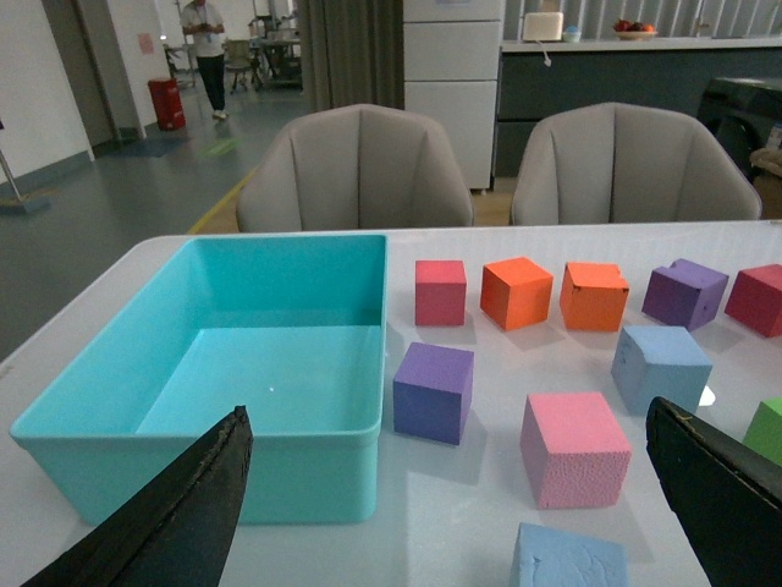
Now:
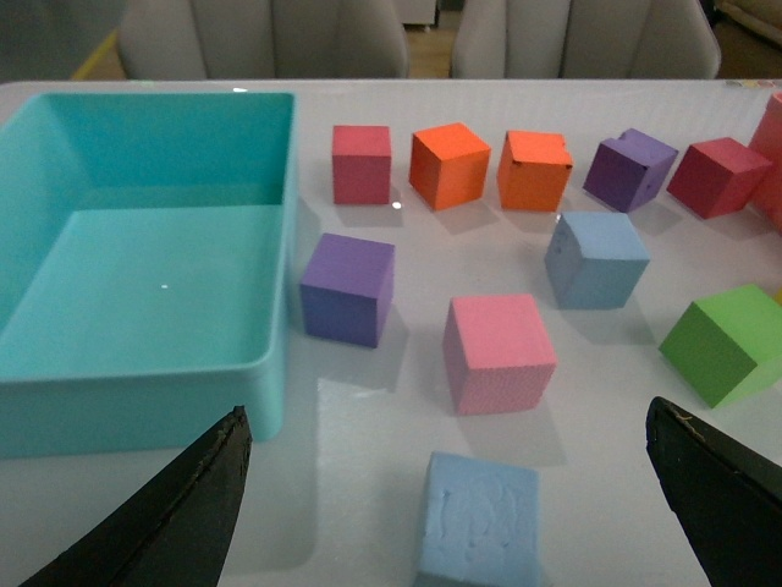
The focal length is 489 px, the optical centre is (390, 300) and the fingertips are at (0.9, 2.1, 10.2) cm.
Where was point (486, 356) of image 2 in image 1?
[564, 443]
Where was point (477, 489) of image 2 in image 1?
[565, 558]
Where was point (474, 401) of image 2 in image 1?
[555, 492]
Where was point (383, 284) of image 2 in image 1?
[465, 383]
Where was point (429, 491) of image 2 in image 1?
[519, 557]
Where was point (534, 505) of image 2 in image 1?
[623, 576]
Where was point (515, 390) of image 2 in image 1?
[593, 481]
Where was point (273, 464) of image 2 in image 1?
[366, 545]
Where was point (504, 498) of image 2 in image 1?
[592, 567]
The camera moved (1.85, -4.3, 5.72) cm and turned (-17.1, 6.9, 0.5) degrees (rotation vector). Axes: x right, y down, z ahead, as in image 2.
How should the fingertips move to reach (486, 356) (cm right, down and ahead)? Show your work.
Match in image 1: (564, 443)
Lens distortion: small
Corrected for the turn = (564, 443) rotated by (17.1, -6.9, -0.5) degrees = (495, 290)
Parallax in y = 290 - 356 = -66 px
Pixels from centre = 290 - 300 = -10 px
Depth = (focal length × move down - pixels from centre × move ahead) / parallax = (489 × (-4.3) - (-10) × 5.72) / (-66) = (-2102.7 - (-57.2)) / (-66) = -2045.5 / (-66) = 31.0 cm
Right of the camera = (x - centre x) × depth / focal length = (486 - 390) × 31.0 / 489 = 6.1 cm
Down from the camera = (y - centre y) × depth / focal length = (356 - 300) × 31.0 / 489 = 3.6 cm
Offset = (right, down, depth) - fingertips = (6.1, 3.6, 31.0) - (0.9, 2.1, 10.2) = (5.2, 1.5, 20.8) cm
Would closing now pinch that exact spot? no
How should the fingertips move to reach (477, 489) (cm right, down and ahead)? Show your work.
Match in image 1: (565, 558)
Lens distortion: small
Corrected for the turn = (565, 558) rotated by (17.1, -6.9, -0.5) degrees = (489, 386)
Parallax in y = 386 - 489 = -103 px
Pixels from centre = 386 - 300 = 86 px
Depth = (focal length × move down - pixels from centre × move ahead) / parallax = (489 × (-4.3) - 86 × 5.72) / (-103) = (-2102.7 - 491.92) / (-103) = -2594.62 / (-103) = 25.2 cm
Right of the camera = (x - centre x) × depth / focal length = (477 - 390) × 25.2 / 489 = 4.5 cm
Down from the camera = (y - centre y) × depth / focal length = (489 - 300) × 25.2 / 489 = 9.7 cm
Offset = (right, down, depth) - fingertips = (4.5, 9.7, 25.2) - (0.9, 2.1, 10.2) = (3.6, 7.6, 15.0) cm
Would closing now pinch that exact spot? no
